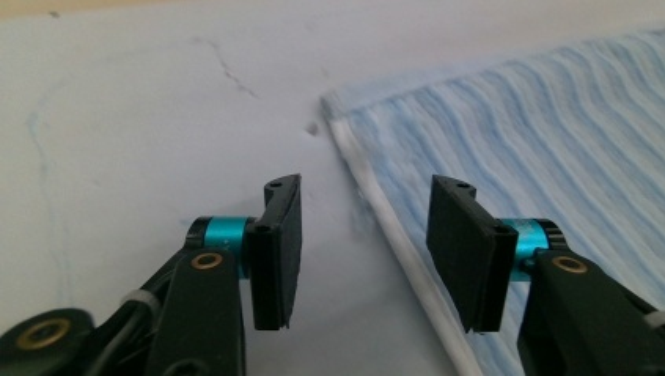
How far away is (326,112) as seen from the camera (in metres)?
0.146

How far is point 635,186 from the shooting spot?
153mm

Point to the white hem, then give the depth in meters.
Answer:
(393, 235), 0.123 meters

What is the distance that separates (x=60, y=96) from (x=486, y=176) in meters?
0.172

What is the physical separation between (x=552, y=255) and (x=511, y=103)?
0.121 m

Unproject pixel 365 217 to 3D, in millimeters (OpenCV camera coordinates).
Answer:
(12, 11, 124)

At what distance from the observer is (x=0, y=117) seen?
0.399 feet

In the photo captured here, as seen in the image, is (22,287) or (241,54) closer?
(22,287)

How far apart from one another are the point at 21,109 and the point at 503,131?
7.72 inches

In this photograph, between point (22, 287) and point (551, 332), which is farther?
point (22, 287)

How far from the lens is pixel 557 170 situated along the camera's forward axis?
0.151 m

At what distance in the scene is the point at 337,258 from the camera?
0.378 ft

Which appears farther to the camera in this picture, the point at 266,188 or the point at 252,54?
the point at 252,54

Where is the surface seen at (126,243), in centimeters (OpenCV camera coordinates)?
(-6.5, 1.7, 10.7)

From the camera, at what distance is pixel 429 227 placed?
0.395ft

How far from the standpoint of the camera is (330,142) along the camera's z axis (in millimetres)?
139

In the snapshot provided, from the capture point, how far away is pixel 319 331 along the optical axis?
0.338 ft

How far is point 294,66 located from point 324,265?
93 mm
